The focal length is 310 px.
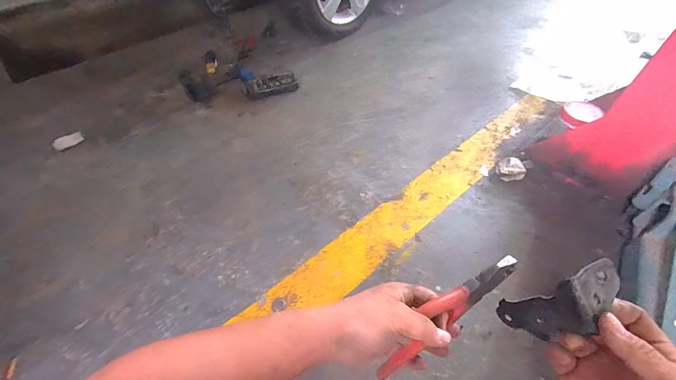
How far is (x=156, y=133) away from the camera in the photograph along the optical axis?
43.98 inches

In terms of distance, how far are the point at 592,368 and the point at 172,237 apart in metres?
0.857

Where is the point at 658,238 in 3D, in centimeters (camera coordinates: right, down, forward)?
(71.8, 10.8, 69.9)

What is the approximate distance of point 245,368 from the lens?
281mm

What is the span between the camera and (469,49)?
4.896ft

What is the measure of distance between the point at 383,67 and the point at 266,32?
27.82 inches

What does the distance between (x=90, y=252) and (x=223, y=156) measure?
1.478 ft

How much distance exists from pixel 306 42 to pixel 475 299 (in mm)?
1483

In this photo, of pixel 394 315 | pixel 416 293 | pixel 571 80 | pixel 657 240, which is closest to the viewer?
pixel 394 315

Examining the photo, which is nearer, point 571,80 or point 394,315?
point 394,315

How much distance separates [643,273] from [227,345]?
878 mm

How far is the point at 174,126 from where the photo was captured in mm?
1142

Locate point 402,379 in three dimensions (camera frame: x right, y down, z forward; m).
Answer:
(0.133, 0.388, 0.641)

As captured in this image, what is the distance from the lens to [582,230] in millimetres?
884

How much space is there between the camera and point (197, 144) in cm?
108.6

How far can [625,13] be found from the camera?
1679 millimetres

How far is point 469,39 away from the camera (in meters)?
1.558

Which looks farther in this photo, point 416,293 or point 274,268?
point 274,268

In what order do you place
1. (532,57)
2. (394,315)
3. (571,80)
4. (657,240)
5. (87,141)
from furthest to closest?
(532,57) > (571,80) > (87,141) > (657,240) > (394,315)

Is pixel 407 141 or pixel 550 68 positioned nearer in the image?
pixel 407 141

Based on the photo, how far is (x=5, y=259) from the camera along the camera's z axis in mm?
888

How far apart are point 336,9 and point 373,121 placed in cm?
66.5

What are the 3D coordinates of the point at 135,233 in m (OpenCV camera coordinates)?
(-0.549, 0.118, 0.846)
